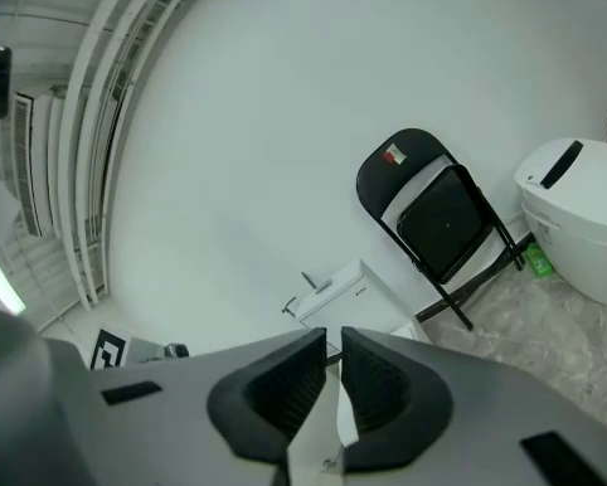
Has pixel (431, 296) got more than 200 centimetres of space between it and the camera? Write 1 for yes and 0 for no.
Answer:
0
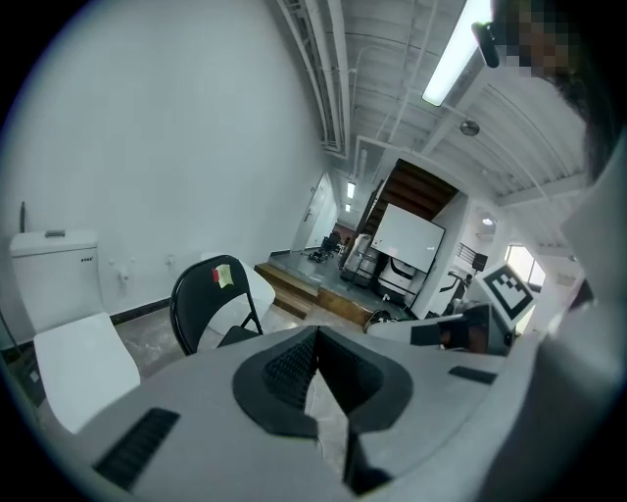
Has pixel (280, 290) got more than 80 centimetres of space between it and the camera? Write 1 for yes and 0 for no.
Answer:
1
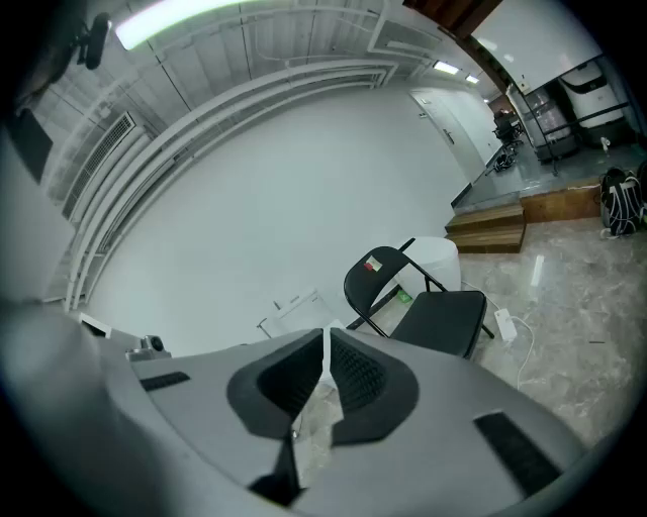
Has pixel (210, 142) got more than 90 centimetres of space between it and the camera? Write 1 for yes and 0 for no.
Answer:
1
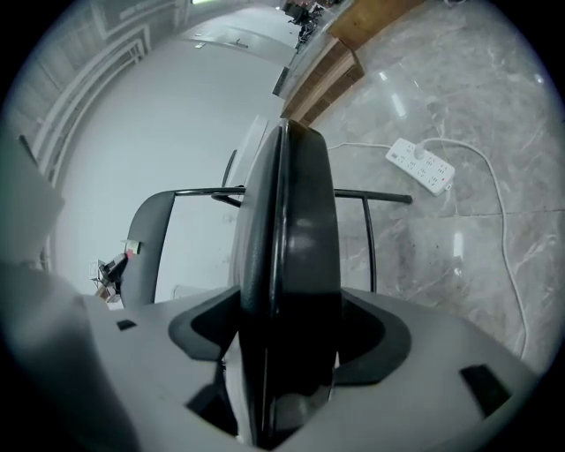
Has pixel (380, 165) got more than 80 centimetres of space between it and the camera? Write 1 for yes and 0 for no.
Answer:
0
